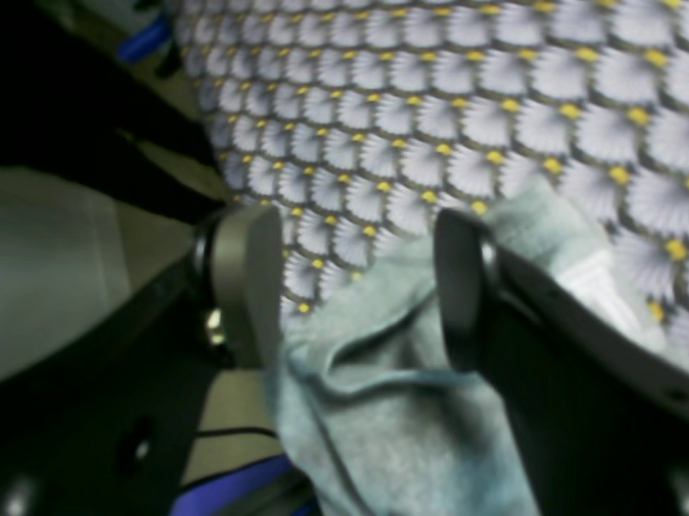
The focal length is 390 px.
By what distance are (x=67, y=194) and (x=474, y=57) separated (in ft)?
5.28

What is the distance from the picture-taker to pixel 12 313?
3.657ft

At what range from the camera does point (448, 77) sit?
0.713 ft

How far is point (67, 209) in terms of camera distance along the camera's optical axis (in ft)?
4.57

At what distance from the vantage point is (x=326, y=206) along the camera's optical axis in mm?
244

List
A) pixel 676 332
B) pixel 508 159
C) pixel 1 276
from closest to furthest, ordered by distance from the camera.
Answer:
pixel 676 332, pixel 508 159, pixel 1 276

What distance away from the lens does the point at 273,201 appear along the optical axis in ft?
0.86

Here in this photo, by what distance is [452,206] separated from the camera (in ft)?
0.68

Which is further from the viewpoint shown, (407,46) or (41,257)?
(41,257)

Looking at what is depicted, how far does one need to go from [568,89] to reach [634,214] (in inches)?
2.69

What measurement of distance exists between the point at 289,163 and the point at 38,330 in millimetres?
1247

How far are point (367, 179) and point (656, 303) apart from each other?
6.04 inches

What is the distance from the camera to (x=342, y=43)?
0.830 feet

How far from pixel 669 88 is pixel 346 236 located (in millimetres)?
169

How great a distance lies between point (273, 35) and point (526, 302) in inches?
10.97

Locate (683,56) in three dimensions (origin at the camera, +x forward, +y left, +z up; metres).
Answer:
(0.166, -0.149, 0.089)

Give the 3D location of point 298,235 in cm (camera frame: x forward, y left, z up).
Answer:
(25.1, 2.9, 1.4)

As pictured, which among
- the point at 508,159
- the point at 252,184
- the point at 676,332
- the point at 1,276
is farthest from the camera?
the point at 1,276

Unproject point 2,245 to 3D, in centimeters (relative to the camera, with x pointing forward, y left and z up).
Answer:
(118.0, 100.7, 3.7)

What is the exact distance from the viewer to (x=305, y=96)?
0.26 metres

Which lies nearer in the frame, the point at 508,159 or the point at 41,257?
the point at 508,159

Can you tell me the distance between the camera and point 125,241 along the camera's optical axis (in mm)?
1472

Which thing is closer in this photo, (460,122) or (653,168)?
(653,168)
